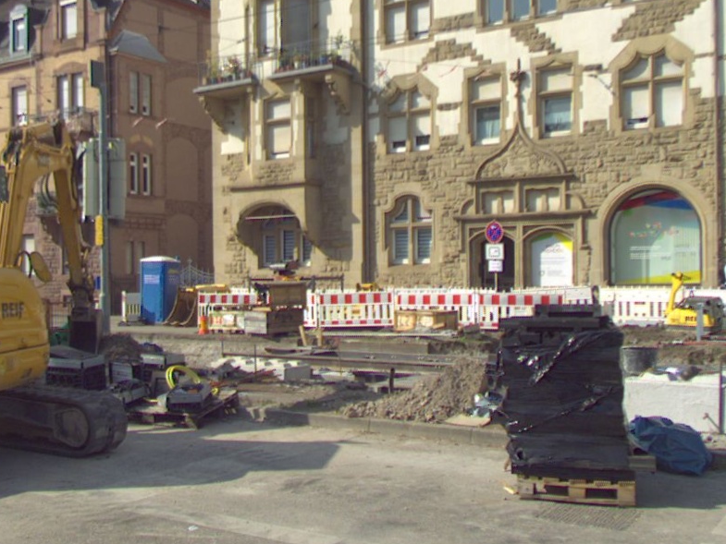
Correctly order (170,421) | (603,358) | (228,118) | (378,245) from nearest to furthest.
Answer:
(170,421) < (603,358) < (378,245) < (228,118)

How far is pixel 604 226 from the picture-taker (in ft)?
92.4

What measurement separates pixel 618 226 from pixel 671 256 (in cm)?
170

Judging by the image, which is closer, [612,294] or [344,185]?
[612,294]

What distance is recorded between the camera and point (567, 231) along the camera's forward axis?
2881 cm

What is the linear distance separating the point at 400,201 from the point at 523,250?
4513mm

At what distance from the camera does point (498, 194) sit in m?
29.8

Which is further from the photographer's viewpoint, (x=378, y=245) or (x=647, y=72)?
(x=378, y=245)

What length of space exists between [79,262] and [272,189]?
21325mm

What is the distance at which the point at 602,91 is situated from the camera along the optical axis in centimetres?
2816

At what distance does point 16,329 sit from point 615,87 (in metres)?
24.0

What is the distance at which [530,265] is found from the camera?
96.9 ft

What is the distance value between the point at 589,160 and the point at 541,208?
6.49ft

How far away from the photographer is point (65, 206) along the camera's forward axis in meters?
10.7

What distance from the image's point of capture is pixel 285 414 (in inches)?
357

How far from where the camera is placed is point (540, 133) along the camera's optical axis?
29.4 metres

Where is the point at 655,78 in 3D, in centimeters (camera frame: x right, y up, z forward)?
(820, 537, 2768)

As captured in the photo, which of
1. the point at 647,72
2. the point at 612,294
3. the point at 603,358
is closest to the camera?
the point at 603,358

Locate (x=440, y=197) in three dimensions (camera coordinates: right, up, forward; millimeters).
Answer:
(2430, 2375, 30664)

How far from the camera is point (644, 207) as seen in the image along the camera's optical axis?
28.3 metres

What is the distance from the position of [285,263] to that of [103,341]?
22.1m

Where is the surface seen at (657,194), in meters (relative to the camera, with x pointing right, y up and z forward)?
(8.39, 2.20, 28.17)

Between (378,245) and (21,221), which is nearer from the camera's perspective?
(21,221)
